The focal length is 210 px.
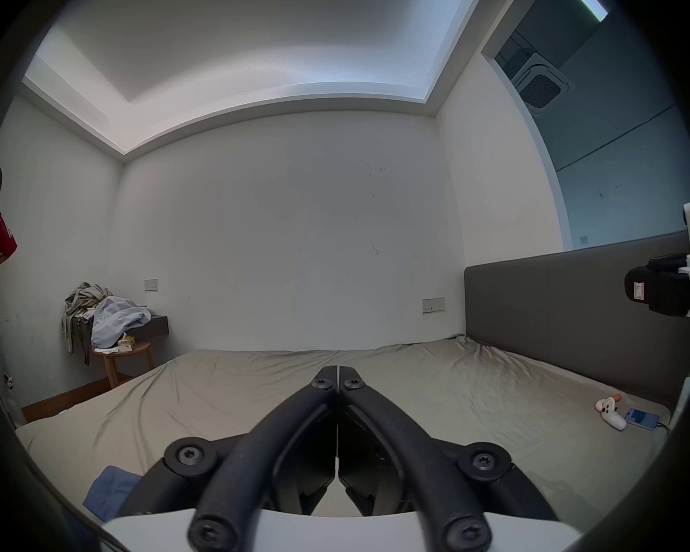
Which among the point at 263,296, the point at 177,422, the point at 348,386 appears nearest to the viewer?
the point at 348,386

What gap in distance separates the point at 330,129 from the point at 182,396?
1.894 metres

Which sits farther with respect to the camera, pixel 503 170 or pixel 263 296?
pixel 263 296

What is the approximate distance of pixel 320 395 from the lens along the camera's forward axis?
3.13 inches

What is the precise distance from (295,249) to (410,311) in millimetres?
860

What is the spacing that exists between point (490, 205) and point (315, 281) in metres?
1.200

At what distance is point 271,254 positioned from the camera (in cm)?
134.6

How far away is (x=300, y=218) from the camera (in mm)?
1368

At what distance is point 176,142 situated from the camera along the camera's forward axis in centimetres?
134.7

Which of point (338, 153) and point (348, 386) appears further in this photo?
point (338, 153)

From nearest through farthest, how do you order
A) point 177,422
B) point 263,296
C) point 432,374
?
point 177,422, point 432,374, point 263,296

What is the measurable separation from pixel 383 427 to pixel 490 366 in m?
1.081

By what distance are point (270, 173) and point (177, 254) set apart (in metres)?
0.943

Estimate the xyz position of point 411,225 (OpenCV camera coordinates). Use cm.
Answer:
(45.7, -34.7, 140.5)

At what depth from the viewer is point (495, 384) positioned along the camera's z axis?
646 millimetres

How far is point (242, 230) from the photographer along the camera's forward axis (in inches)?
52.85

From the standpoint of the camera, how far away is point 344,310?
1355mm

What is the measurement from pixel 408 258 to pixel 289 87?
67.39 inches

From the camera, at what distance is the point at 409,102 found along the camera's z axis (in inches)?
52.43

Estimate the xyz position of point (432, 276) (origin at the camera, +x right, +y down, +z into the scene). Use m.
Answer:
(0.596, 0.005, 1.395)

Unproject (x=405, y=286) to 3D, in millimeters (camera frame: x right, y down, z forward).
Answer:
(396, 69, 1383)

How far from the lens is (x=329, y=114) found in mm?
1423

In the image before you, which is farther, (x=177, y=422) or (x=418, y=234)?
(x=418, y=234)
